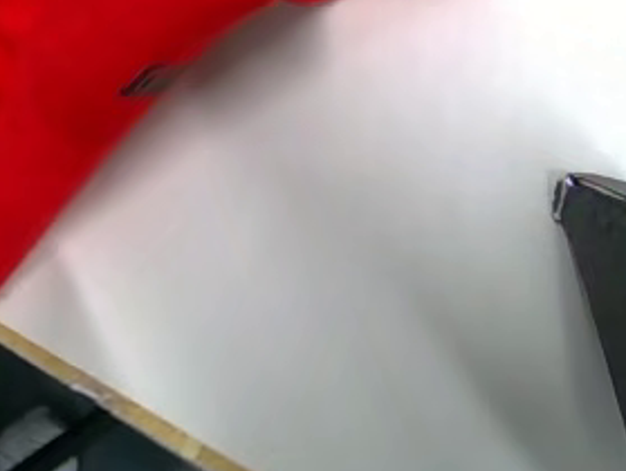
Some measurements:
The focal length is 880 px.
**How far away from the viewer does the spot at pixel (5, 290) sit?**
About 14.0 cm

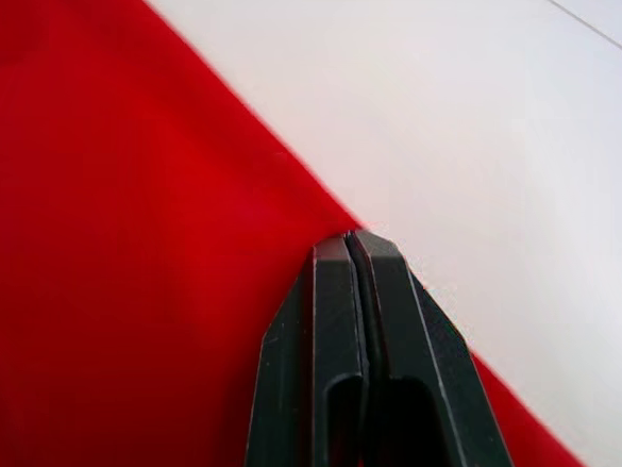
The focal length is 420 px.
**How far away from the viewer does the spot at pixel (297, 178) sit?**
About 10.4 cm

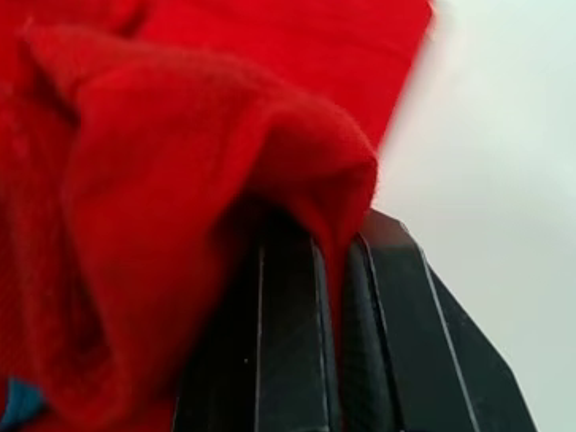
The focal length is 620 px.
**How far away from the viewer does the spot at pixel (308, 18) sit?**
About 16.8 cm

